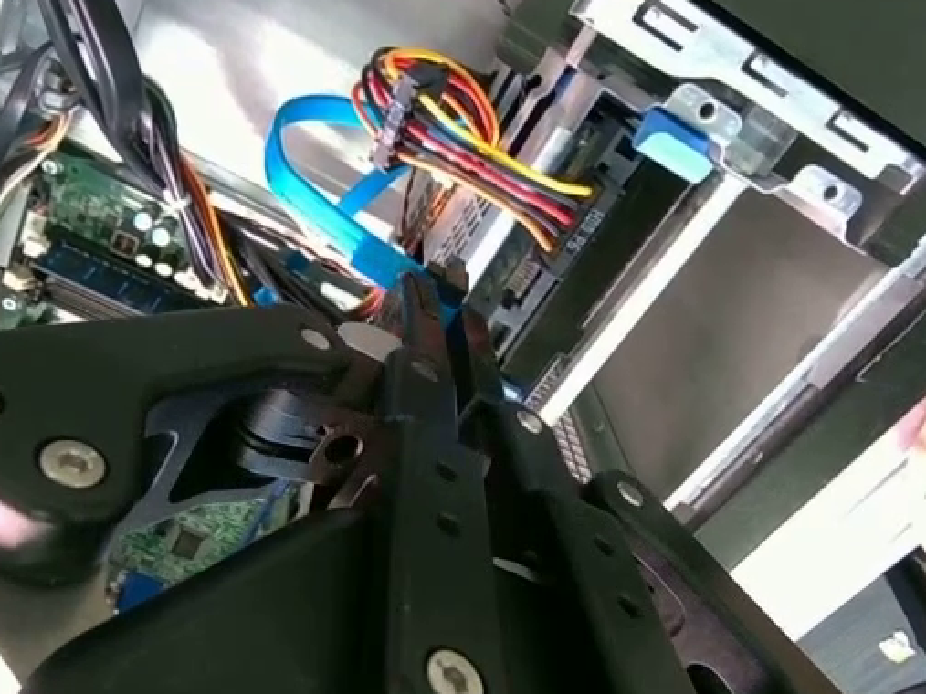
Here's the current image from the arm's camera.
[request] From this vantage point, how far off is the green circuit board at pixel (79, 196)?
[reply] About 12.3 inches
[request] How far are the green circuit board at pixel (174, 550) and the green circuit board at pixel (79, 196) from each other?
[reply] About 8.2 inches
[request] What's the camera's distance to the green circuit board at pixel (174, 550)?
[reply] About 16.4 inches
